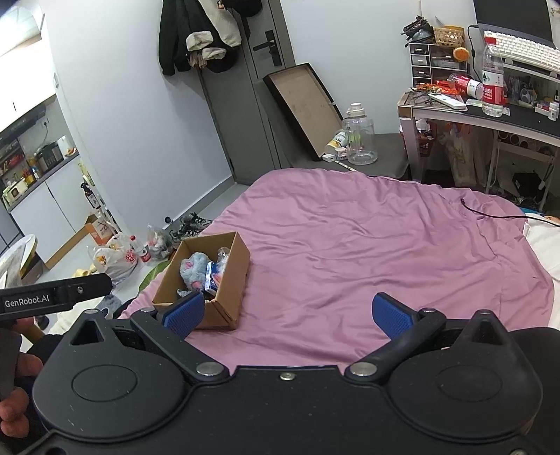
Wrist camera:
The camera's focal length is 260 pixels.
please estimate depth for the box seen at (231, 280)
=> Relative to the camera, the box seen at (231, 280) sits at a depth of 0.483 metres.
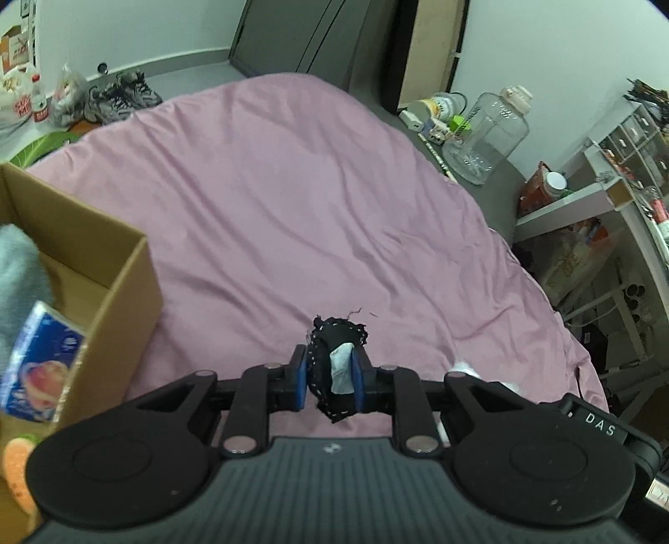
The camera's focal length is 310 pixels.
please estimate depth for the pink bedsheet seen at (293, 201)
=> Relative to the camera, the pink bedsheet seen at (293, 201) sits at a depth of 0.297 metres.
